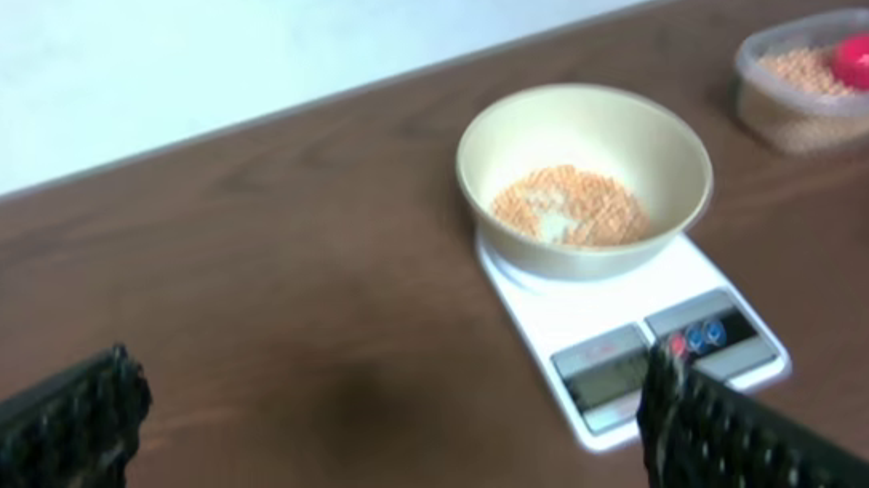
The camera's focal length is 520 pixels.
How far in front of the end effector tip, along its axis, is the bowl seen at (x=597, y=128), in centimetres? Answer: 32.2 cm
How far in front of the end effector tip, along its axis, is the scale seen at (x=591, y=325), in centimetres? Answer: 21.3 cm
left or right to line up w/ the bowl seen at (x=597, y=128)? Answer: right
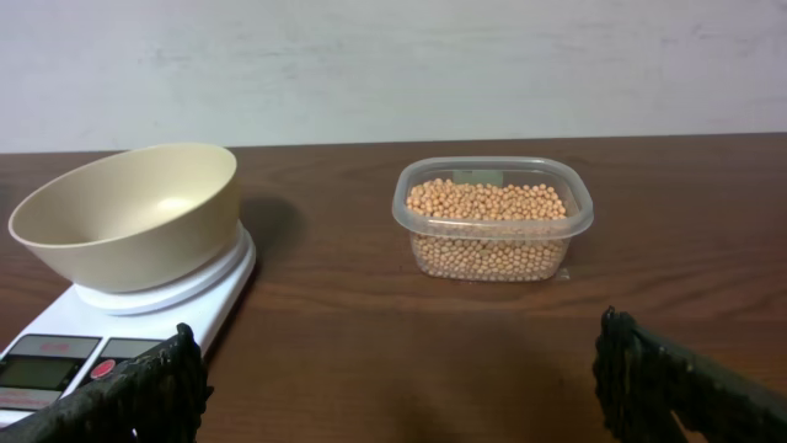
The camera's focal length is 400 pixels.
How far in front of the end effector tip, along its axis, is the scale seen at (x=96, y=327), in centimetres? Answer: 17.1 cm
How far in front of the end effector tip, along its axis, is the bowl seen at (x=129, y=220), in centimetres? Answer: 27.9 cm
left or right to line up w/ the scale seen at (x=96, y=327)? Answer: left
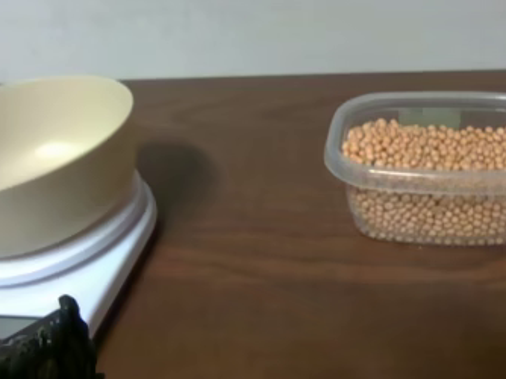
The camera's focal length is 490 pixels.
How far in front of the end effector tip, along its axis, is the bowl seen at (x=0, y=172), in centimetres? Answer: 27.8 cm
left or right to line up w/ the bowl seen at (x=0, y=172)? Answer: left
